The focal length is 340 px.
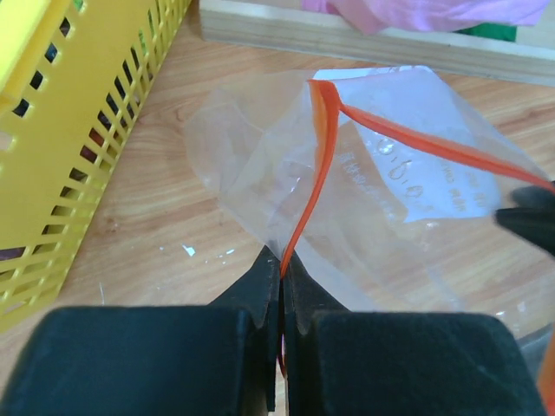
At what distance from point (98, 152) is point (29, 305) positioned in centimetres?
13.2

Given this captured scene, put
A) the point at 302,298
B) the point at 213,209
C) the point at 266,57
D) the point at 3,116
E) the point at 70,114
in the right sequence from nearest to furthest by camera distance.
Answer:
the point at 302,298
the point at 3,116
the point at 70,114
the point at 213,209
the point at 266,57

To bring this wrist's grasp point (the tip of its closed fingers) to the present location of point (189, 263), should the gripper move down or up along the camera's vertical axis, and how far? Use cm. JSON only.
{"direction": "down", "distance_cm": 3.6}

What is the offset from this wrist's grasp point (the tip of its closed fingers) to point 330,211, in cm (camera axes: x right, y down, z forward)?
(5.4, -1.8, 23.2)

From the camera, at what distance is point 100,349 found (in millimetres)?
32

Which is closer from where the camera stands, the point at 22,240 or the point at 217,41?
the point at 22,240

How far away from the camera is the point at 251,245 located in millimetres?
366

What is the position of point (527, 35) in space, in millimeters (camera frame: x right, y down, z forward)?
(333, -240, 456)

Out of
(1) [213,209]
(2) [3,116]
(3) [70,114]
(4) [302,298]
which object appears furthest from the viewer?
(1) [213,209]

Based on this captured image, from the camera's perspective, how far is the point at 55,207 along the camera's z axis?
9.72 inches

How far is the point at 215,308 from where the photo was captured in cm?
3.4

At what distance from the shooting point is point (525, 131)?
0.445 meters

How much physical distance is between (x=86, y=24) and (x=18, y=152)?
0.258 ft

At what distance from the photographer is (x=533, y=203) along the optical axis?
165mm

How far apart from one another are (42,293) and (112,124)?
0.153 meters

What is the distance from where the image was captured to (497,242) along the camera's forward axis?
1.370 feet

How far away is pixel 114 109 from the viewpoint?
282mm

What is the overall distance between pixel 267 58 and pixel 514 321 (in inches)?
17.11

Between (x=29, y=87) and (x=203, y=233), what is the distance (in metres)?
0.219

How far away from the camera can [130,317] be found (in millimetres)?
34

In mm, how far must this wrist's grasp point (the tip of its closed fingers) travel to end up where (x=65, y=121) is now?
160

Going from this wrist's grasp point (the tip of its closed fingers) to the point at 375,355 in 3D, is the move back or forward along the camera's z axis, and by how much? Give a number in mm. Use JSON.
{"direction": "back", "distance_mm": 118}

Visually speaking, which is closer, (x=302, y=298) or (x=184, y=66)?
(x=302, y=298)

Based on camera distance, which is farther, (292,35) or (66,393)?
(292,35)

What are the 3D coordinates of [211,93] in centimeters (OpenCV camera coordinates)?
(-8.0, -13.2, 37.7)

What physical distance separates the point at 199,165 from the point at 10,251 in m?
0.191

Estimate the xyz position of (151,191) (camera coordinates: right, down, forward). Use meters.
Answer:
(-0.138, -0.021, 0.354)
